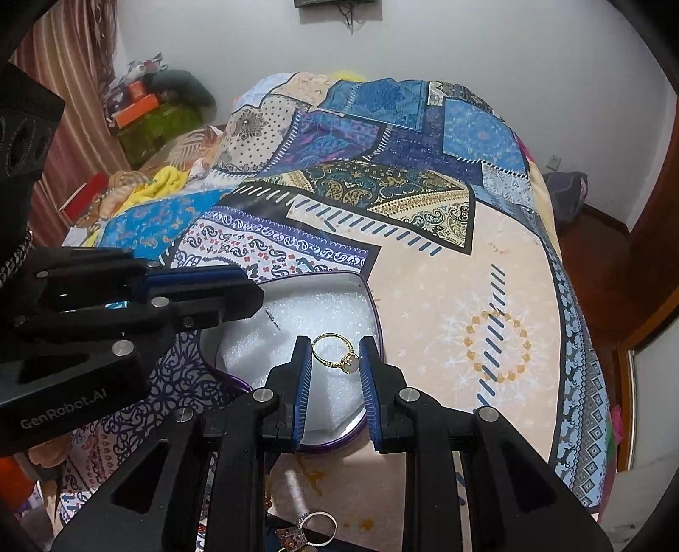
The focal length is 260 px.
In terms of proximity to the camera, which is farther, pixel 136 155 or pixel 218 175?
pixel 136 155

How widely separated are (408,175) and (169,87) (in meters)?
1.67

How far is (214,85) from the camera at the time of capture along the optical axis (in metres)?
1.22

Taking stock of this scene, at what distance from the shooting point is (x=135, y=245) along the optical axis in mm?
243

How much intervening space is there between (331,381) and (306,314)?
0.04 m

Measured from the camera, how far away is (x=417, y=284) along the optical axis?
0.599 feet

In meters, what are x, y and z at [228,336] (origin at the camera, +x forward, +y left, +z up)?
(0.132, 0.055, -0.030)

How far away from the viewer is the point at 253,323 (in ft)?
0.47

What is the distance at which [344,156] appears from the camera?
1.251 ft

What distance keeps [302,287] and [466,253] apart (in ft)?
0.47

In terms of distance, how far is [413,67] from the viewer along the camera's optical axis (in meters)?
0.92

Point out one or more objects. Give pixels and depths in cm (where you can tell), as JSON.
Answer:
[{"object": "heart-shaped purple tin", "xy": [376, 314], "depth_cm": 13.5}, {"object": "gold ring", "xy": [337, 354]}]

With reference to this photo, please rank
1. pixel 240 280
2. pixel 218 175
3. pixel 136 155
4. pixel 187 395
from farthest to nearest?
pixel 136 155, pixel 218 175, pixel 187 395, pixel 240 280

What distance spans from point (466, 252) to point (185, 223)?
0.29m

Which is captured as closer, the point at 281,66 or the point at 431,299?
the point at 431,299

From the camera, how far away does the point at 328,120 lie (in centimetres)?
49.0

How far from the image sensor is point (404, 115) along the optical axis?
20.36 inches

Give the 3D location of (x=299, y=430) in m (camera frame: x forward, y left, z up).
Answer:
(0.070, 0.009, -0.046)
